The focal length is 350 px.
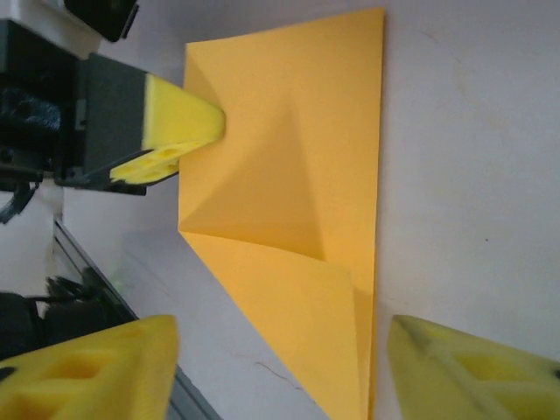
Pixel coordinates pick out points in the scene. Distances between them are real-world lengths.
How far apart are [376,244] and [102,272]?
399 millimetres

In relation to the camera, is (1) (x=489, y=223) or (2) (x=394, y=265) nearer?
(1) (x=489, y=223)

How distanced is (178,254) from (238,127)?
0.490ft

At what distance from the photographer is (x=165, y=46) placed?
288 mm

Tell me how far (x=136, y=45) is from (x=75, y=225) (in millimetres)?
317

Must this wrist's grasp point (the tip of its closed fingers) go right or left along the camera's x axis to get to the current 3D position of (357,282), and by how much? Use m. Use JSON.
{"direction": "right", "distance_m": 0.034}

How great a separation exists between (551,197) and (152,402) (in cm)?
12.8

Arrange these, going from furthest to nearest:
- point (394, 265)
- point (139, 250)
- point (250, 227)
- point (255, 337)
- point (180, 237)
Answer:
point (139, 250)
point (180, 237)
point (255, 337)
point (250, 227)
point (394, 265)

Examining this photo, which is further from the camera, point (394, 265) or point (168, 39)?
point (168, 39)

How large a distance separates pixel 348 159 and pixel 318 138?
18 mm

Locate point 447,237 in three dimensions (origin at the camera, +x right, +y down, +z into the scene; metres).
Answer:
(0.064, 0.010, 0.130)

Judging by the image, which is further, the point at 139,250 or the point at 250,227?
the point at 139,250

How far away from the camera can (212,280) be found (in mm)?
250

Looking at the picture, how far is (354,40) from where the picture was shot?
0.497 feet

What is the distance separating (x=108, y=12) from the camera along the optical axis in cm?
19.4

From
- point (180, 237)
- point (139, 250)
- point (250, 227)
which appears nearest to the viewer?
point (250, 227)

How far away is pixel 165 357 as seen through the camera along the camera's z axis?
0.087 metres

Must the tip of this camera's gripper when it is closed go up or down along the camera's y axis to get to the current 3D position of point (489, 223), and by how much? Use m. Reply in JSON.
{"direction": "up", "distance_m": 0.029}

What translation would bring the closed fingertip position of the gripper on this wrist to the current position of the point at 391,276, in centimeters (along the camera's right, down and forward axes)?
(4.7, -0.5, 5.4)

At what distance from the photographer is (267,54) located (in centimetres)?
17.3

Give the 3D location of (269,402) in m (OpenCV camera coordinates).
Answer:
(-0.006, 0.119, 0.210)

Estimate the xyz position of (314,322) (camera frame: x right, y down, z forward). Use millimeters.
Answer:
(17, 53, 163)

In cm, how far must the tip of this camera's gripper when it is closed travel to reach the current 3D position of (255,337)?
13.2

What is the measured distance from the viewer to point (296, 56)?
166 millimetres

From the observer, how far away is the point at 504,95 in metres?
0.115

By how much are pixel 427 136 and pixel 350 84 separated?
4.2cm

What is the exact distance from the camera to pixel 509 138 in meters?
0.114
